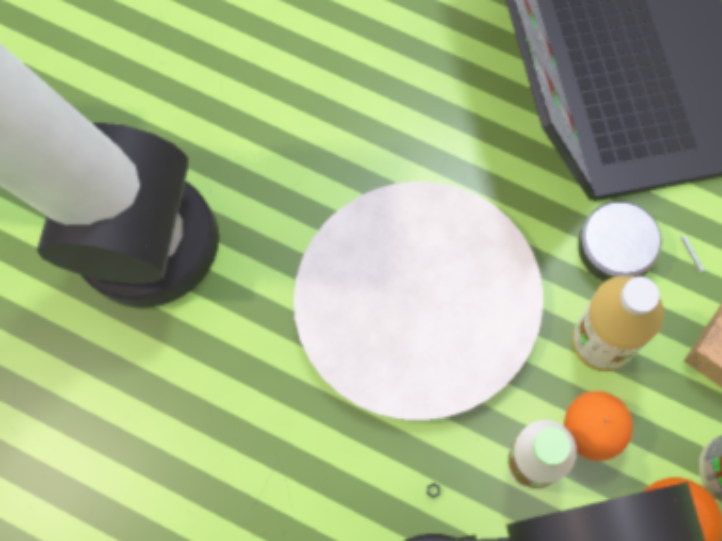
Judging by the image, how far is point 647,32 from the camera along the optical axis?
0.920m

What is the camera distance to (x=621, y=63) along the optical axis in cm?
91.0

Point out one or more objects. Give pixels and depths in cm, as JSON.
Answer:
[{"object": "can", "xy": [619, 242], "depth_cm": 81.8}, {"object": "laptop", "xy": [628, 55], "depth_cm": 91.2}, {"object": "bottle", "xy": [617, 323], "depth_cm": 69.4}]

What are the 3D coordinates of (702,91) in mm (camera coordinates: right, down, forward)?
(392, -207, 891)

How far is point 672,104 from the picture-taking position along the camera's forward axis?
0.888 m

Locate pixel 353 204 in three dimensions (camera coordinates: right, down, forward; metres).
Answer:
(-0.006, -0.071, 0.870)

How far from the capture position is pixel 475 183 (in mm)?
889

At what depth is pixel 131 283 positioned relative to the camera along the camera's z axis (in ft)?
2.776

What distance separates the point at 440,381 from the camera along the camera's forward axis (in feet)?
2.669

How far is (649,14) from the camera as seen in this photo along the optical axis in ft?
3.045

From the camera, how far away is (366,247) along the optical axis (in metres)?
0.869
